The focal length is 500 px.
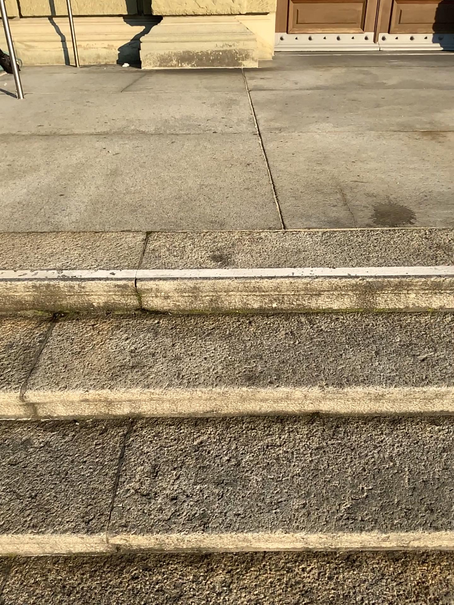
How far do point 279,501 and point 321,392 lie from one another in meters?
0.30

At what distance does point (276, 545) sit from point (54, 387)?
0.67m

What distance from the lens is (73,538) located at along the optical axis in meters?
1.11

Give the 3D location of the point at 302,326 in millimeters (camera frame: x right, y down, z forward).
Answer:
(228, 90, 1490)

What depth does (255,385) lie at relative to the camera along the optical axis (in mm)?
1312

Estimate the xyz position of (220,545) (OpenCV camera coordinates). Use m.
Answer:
(-0.01, 0.59, 1.17)

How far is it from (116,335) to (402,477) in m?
0.84

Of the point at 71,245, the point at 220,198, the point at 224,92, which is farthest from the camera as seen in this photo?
the point at 224,92

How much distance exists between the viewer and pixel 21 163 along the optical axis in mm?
2459

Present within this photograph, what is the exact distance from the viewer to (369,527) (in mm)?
1095

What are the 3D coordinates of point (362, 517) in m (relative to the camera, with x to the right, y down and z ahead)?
(0.30, 0.49, 1.10)

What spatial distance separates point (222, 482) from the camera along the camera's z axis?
1.18 meters

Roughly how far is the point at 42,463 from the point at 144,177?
4.51ft

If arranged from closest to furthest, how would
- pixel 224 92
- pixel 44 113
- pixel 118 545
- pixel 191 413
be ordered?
pixel 118 545 → pixel 191 413 → pixel 44 113 → pixel 224 92

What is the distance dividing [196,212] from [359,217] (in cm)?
60

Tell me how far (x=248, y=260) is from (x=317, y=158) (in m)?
1.13

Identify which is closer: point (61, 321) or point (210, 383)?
point (210, 383)

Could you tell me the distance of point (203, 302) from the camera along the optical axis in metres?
1.53

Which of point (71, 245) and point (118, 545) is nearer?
point (118, 545)

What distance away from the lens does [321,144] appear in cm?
268

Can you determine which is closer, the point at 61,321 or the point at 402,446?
the point at 402,446

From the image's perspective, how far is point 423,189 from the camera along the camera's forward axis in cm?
206

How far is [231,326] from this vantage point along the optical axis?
4.89 ft
